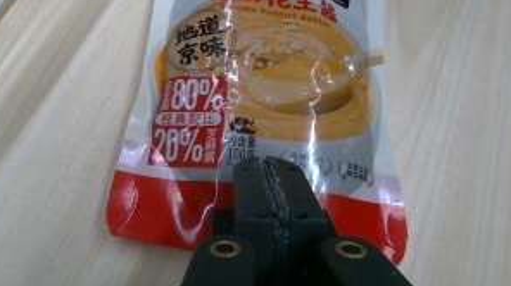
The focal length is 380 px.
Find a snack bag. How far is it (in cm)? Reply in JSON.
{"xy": [263, 83], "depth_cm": 11.8}
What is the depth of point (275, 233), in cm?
7.4
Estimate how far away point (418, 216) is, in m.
0.131
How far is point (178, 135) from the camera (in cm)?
11.6
